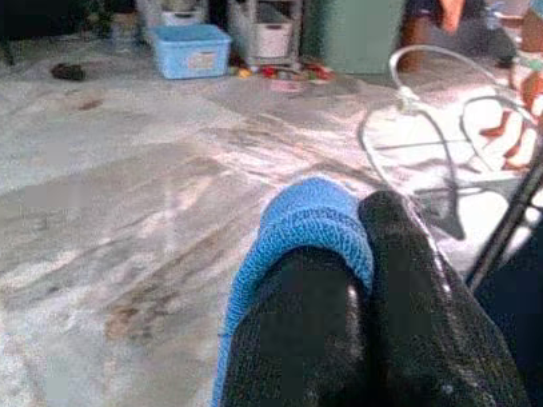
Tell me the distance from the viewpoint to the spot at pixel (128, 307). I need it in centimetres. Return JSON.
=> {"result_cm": 115}
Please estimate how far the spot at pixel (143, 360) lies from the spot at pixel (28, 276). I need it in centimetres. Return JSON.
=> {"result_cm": 35}
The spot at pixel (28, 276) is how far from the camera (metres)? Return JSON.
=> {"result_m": 1.20}
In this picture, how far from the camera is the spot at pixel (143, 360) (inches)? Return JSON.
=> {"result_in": 41}
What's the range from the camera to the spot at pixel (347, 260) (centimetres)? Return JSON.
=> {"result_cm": 7}
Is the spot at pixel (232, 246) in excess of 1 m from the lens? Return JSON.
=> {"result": true}
